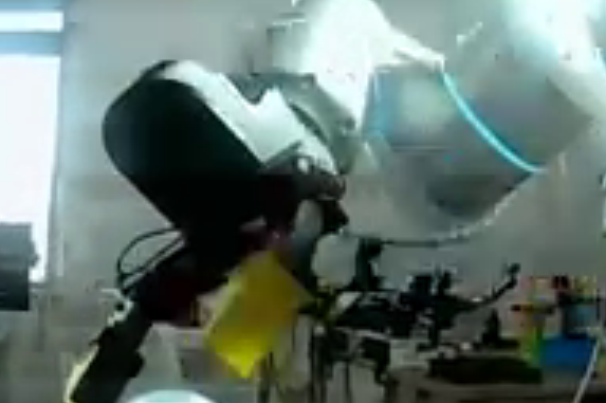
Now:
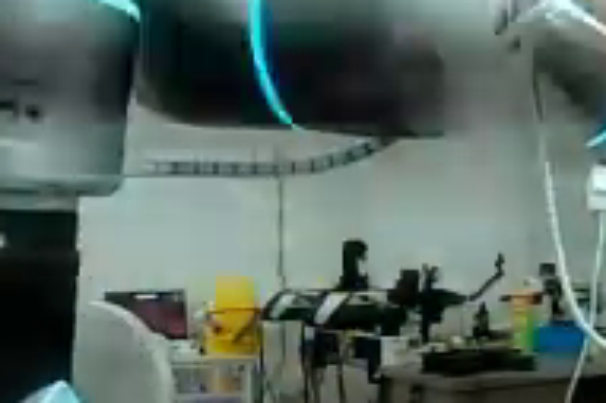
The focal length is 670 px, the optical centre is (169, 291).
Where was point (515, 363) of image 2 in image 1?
[521, 375]
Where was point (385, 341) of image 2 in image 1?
[394, 343]
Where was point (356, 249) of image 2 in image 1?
[372, 248]
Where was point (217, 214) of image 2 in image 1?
hidden
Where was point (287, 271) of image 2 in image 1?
hidden
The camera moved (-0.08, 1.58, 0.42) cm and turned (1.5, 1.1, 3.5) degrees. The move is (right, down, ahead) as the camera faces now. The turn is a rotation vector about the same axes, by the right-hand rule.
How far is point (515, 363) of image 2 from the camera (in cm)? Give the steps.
Match in image 1: (521, 375)
Lens distortion: too large to triangulate
Depth by eye ~ 155.5 cm
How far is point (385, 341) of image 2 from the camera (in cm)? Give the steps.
Match in image 1: (394, 343)
Lens distortion: too large to triangulate
Depth by eye ~ 184.8 cm
